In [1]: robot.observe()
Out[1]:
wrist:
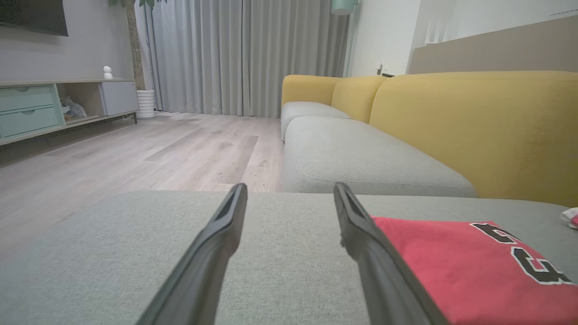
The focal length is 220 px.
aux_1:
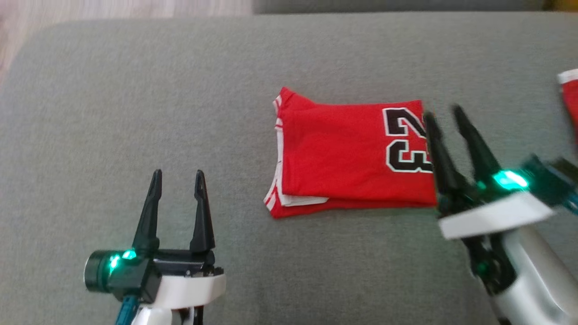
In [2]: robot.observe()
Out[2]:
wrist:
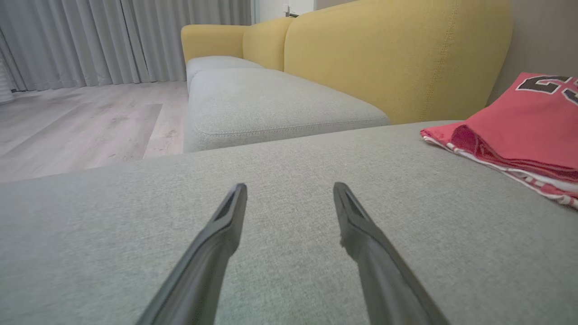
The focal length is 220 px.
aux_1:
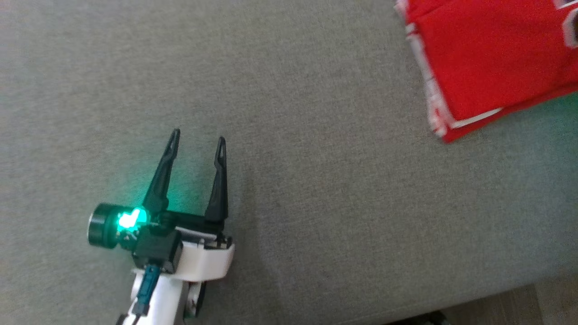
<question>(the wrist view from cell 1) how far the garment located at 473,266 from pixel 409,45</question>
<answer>6.3 ft</answer>
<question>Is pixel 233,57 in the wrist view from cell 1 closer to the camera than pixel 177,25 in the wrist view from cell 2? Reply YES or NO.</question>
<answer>NO</answer>
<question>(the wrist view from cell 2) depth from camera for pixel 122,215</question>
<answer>0.5 ft</answer>
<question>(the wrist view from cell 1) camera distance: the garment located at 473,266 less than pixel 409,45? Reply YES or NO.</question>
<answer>YES</answer>
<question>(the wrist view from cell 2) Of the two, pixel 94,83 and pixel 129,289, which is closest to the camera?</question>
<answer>Pixel 129,289</answer>
